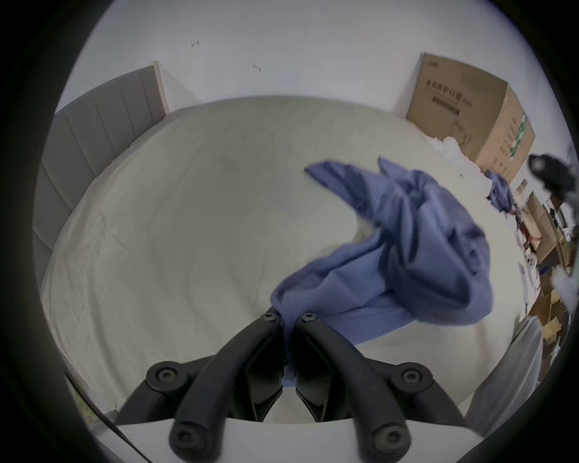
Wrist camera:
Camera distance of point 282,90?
approximately 72.4 cm

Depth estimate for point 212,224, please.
approximately 21.9 cm

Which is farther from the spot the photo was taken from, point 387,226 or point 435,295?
point 387,226

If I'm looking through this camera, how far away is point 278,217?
approximately 23.0 cm

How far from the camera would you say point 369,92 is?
approximately 69.6 cm

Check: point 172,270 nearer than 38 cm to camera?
yep

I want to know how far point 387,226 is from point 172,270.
approximately 27.8 cm

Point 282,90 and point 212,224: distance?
approximately 91.9 cm

